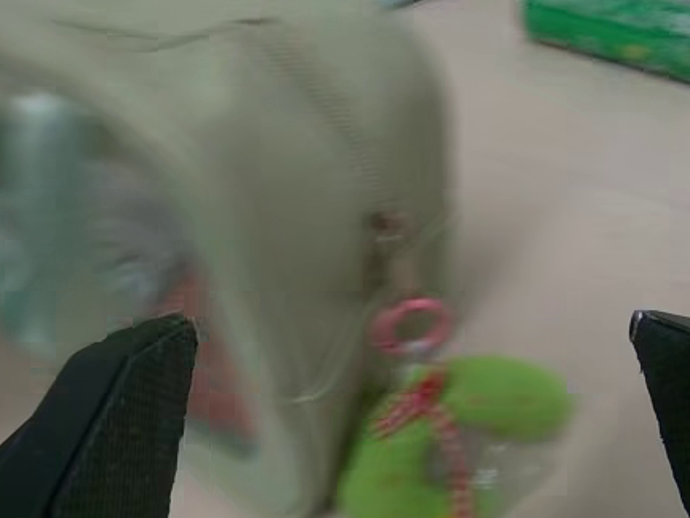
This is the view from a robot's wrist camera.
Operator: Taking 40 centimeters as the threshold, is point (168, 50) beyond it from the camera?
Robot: No
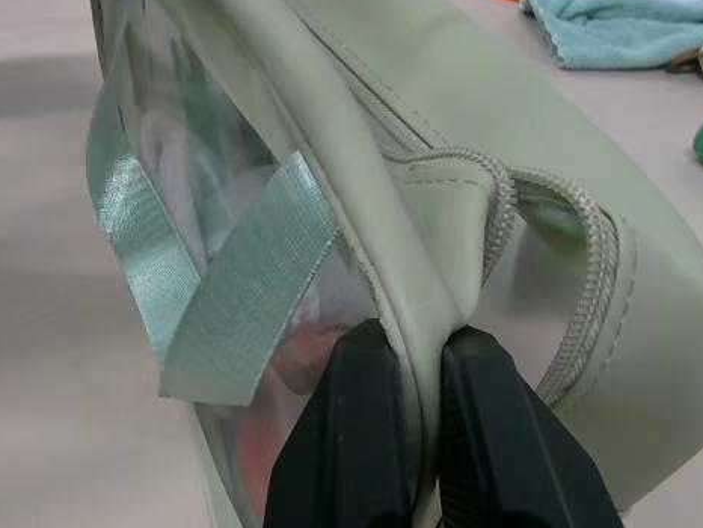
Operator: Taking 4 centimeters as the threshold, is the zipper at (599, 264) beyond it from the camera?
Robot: Yes
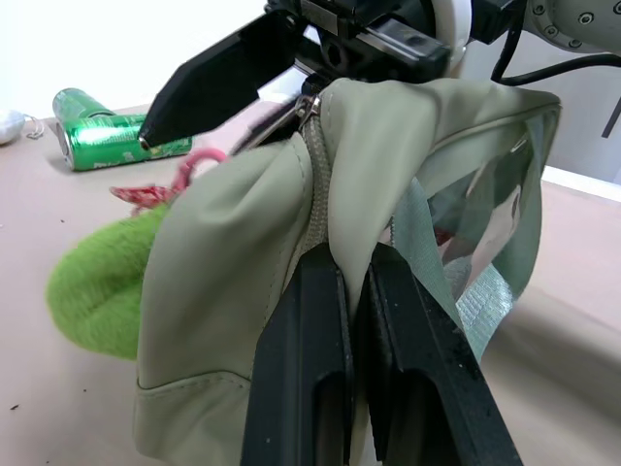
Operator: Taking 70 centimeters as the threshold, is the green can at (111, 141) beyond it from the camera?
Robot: No
